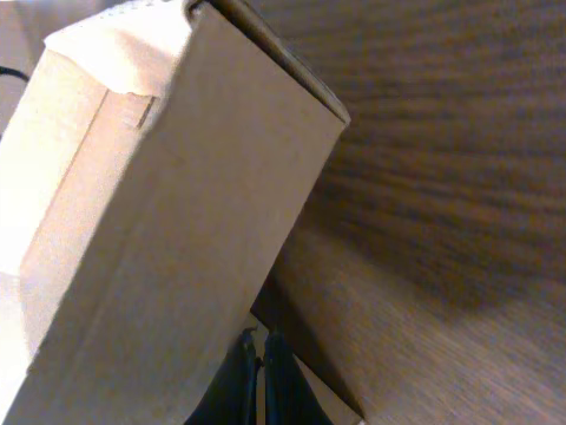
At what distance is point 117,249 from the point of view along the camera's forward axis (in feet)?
0.23

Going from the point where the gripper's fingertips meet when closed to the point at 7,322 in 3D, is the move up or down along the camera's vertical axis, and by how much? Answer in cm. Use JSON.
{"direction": "down", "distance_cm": 20.2}

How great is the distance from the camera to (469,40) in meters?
0.08

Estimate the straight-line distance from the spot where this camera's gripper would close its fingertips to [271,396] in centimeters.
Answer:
2.9

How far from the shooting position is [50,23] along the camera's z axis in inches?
18.63

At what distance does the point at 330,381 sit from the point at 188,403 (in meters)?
0.08

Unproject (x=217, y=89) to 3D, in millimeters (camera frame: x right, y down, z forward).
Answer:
(-12, -22, 68)

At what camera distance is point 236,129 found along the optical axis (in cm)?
7.2

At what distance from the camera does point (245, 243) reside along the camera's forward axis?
8.3cm

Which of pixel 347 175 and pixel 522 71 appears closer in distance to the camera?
pixel 522 71

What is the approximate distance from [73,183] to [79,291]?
0.19 meters

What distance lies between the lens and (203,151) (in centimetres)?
7.1

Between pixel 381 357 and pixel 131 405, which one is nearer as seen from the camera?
pixel 131 405

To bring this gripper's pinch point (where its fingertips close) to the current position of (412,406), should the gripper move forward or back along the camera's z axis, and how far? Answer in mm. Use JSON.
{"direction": "forward", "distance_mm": 25}

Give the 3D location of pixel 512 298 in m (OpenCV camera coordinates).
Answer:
(0.049, 0.018, 0.084)

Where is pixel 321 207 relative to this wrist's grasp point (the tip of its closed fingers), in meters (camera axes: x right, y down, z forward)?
(0.018, -0.036, 0.034)

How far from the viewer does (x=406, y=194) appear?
99 millimetres

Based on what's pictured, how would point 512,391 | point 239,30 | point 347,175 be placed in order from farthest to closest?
point 347,175 > point 512,391 > point 239,30

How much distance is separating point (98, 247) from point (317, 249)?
0.08 metres

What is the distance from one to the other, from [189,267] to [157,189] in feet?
0.06

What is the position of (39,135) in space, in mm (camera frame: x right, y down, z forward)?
(-149, -47, 224)

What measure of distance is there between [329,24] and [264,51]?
0.138ft

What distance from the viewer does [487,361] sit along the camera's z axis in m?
0.09

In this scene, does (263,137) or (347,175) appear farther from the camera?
(347,175)

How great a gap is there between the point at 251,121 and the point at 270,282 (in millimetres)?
112

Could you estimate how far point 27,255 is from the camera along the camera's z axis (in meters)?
0.25

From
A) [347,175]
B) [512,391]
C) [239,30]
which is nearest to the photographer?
[239,30]
